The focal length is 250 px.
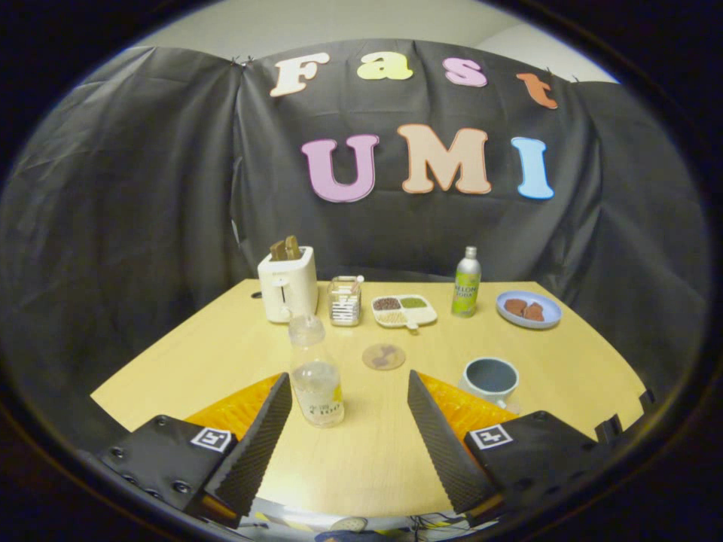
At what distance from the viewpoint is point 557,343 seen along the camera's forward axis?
1.283ft

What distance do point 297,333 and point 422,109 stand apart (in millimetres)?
952

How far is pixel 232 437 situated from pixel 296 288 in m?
0.478

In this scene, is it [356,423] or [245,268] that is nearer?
[356,423]

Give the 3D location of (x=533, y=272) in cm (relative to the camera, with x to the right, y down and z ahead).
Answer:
(70.9, -0.3, 83.9)

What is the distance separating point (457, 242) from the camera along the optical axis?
870 mm

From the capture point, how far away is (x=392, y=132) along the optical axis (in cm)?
76.9

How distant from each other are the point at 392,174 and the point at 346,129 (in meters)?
0.275

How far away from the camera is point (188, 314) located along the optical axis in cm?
77.7

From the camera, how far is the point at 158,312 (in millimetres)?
634

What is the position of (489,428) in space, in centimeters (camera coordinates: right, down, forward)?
(4.9, 6.7, 6.4)

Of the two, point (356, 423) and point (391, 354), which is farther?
point (391, 354)

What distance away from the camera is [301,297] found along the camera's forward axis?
0.542 meters

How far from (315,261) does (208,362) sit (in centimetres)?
63.9

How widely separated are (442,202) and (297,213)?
1.810ft

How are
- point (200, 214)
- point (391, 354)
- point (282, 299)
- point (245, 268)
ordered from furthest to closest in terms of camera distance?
point (245, 268), point (200, 214), point (282, 299), point (391, 354)

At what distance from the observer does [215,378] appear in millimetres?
356

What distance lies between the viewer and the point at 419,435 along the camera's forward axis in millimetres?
248

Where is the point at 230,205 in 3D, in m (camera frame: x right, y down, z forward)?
(-0.537, -0.317, 0.880)

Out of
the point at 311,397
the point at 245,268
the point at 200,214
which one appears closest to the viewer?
the point at 311,397

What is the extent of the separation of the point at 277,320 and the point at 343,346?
0.600 feet

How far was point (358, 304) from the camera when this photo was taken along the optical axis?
568mm

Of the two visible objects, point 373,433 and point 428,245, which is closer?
point 373,433
